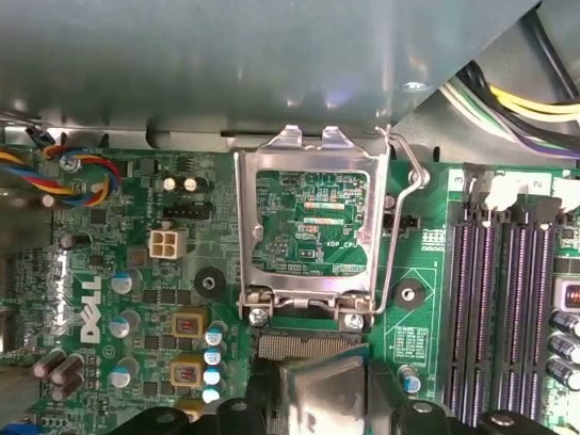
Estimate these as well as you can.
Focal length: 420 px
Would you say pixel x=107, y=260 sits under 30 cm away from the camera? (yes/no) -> yes
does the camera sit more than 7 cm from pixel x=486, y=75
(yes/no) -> yes
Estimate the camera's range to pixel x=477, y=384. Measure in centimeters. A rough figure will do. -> about 15 cm
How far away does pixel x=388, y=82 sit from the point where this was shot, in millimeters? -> about 84 mm
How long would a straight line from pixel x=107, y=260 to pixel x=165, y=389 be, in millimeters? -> about 55 mm
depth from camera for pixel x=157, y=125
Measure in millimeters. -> about 151 mm
